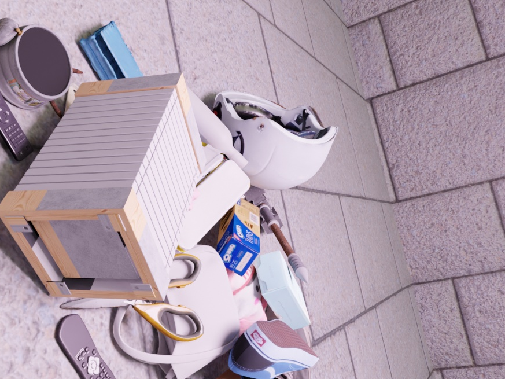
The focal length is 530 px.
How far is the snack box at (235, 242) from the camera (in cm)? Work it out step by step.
Endpoints: (245, 199), (235, 273)
Physical size ~ 13.3 cm
Apparent size = sqrt((245 - 235)**2 + (273 - 199)**2) = 75 px
Depth = focal length * physical size / apparent size = 530 * 13.3 / 75 = 94.0 cm
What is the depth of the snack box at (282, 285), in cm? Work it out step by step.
Endpoints: (262, 254), (300, 328)
Physical size ~ 15.1 cm
Apparent size = sqrt((300 - 262)**2 + (328 - 254)**2) = 83 px
Depth = focal length * physical size / apparent size = 530 * 15.1 / 83 = 96.4 cm
